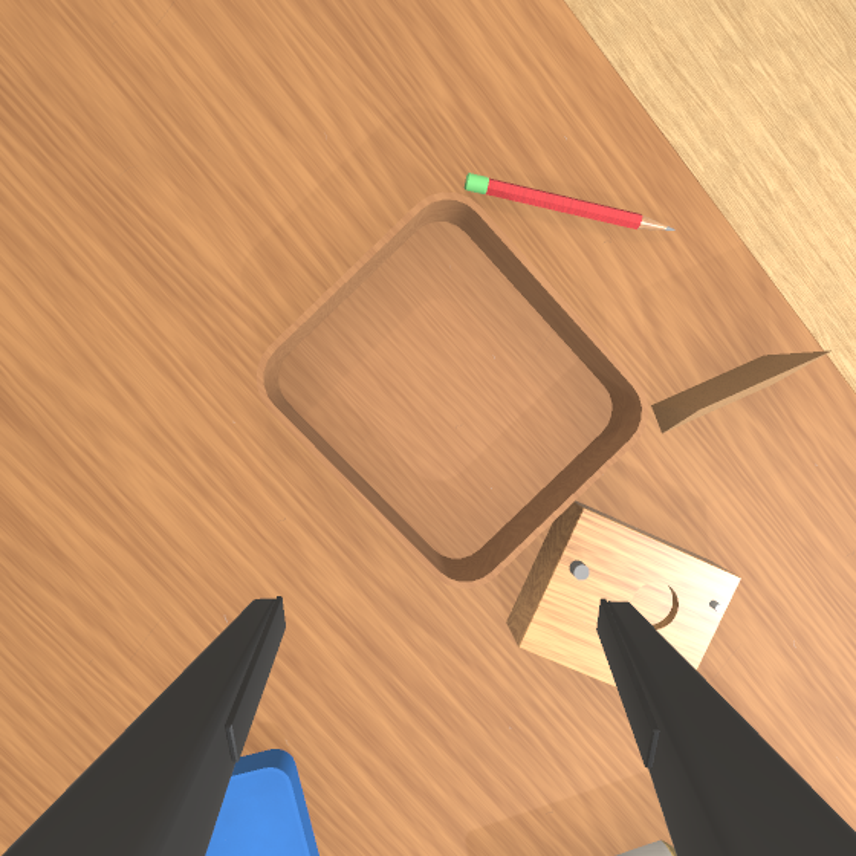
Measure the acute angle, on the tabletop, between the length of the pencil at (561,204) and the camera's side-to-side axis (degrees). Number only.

11

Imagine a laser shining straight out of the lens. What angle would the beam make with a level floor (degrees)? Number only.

84

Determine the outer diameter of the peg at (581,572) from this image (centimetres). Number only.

0.9

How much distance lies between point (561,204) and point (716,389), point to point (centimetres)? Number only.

14.7

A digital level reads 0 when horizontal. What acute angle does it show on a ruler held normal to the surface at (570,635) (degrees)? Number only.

90

